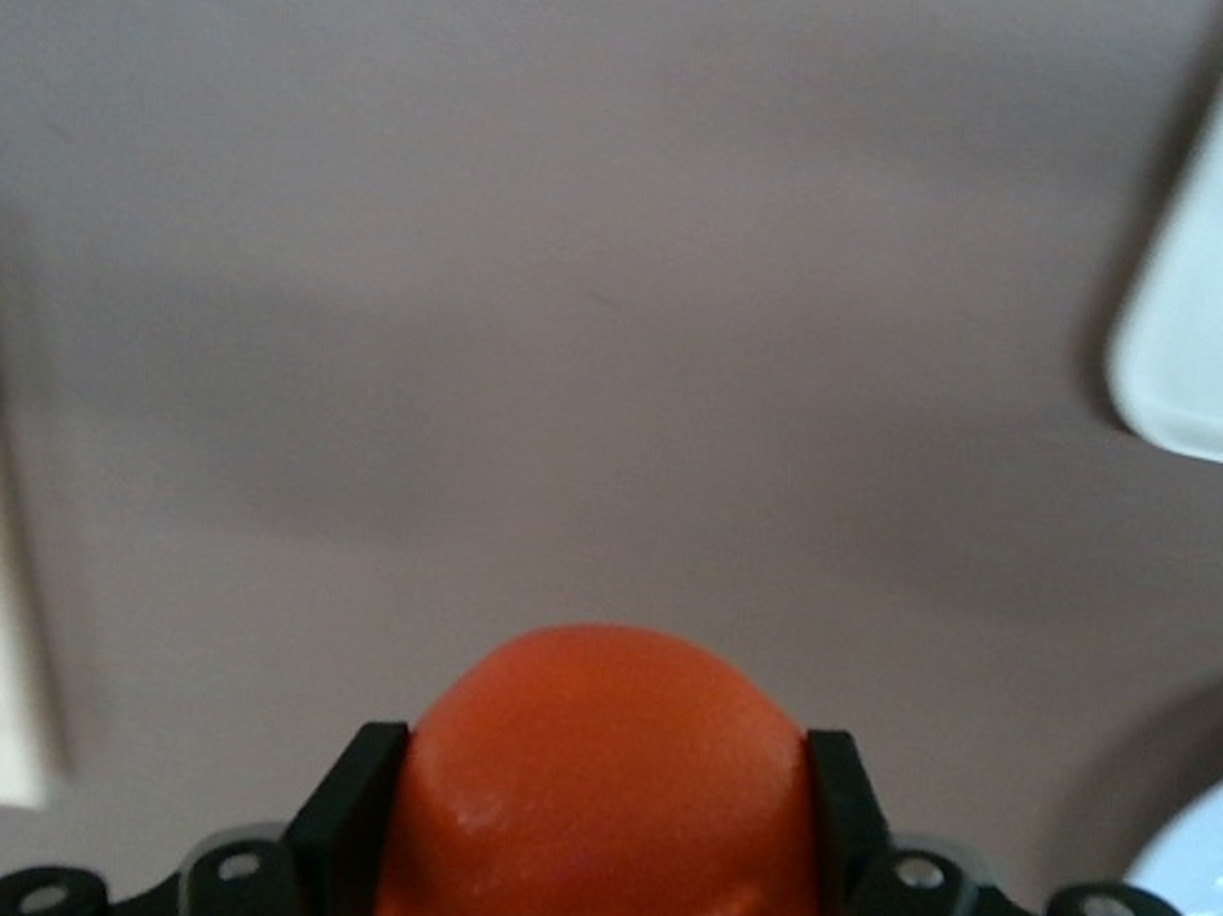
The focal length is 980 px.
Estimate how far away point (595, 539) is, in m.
0.344
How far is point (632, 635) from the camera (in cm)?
15.7
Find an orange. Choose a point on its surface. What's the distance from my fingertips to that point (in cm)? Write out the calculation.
Where the fingertips would meet: at (606, 805), depth ≈ 16.4 cm
Orange: at (600, 851), depth ≈ 12.6 cm
Ahead = object depth - fingertip depth = 12.6 - 16.4 = -3.8 cm
Right of the fingertips ≈ 0.2 cm
Down from the fingertips ≈ -0.8 cm
Straight-line distance = sqrt(ahead^2 + right^2 + down^2) = sqrt((-3.8)^2 + 0.2^2 + (-0.8)^2) = 3.9 cm
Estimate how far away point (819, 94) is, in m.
0.276
